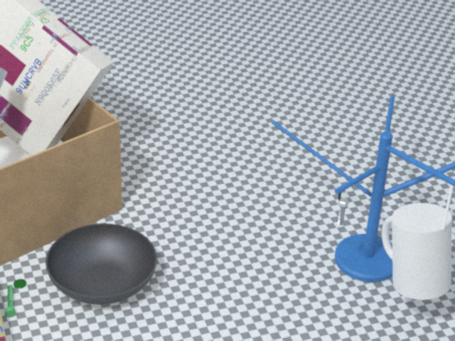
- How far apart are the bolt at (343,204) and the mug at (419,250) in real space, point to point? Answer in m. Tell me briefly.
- 0.13 m or so.
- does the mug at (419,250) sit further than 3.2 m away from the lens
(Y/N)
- N
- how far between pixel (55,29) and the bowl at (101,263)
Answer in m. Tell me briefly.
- Around 0.35 m, point to point.
